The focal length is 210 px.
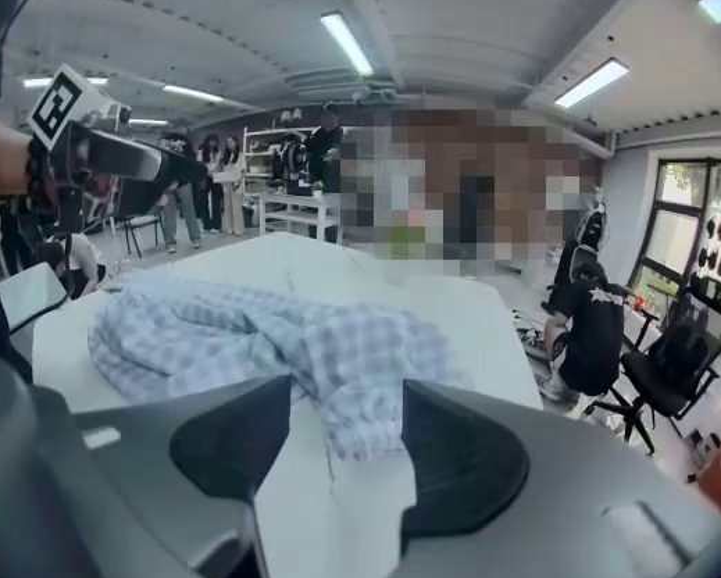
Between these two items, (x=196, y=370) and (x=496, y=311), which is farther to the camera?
(x=496, y=311)

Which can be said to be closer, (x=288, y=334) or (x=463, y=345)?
(x=288, y=334)

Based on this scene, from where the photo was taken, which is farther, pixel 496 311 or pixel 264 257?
pixel 264 257

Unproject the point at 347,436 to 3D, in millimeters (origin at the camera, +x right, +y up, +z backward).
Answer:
(-9, -120, -150)

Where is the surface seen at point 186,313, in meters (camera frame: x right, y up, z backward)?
(-0.255, -0.039, -0.251)

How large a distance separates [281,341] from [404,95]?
13.506 feet

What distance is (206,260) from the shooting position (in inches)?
16.21

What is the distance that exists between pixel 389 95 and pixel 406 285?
12.673 feet

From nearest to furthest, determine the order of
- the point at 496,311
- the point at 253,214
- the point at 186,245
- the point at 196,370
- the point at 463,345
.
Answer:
the point at 196,370, the point at 463,345, the point at 496,311, the point at 186,245, the point at 253,214

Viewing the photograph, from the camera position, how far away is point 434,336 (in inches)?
8.62

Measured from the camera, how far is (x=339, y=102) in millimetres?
3041

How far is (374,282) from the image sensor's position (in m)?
0.445

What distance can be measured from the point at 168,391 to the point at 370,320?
0.216 m

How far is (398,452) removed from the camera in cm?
14.7

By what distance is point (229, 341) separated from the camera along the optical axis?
0.216 metres

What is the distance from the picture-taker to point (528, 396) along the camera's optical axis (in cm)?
20.9

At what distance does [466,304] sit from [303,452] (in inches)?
15.28

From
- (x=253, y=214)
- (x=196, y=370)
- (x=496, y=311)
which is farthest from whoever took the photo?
(x=253, y=214)

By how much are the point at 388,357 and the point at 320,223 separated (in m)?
1.760

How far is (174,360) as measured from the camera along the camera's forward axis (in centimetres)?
18.1

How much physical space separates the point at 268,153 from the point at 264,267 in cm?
425.2

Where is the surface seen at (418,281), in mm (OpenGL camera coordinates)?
(137, 17, -482)

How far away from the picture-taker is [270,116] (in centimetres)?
347.1
